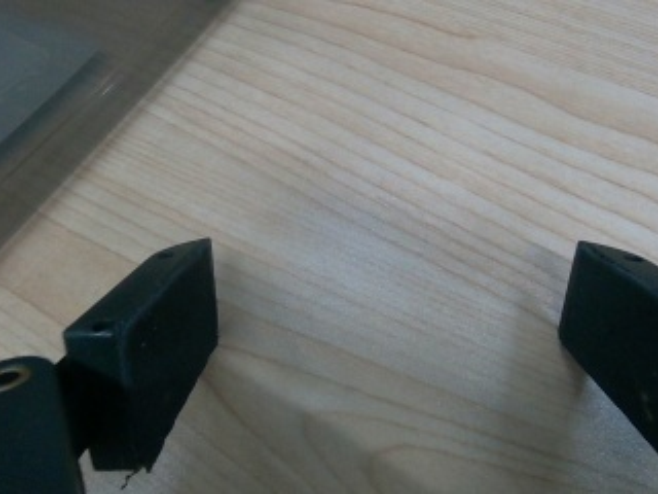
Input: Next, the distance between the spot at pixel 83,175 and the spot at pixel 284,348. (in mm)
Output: Somewhere around 76 mm.
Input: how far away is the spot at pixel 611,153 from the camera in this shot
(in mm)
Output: The camera is 123 mm from the spot at pixel 611,153.
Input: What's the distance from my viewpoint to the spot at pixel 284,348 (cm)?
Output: About 10 cm from the camera.
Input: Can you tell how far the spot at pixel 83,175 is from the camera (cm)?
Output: Its depth is about 12 cm.
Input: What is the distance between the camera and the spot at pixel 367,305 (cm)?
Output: Estimated at 10 cm.
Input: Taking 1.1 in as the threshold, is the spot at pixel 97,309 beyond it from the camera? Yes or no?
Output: yes
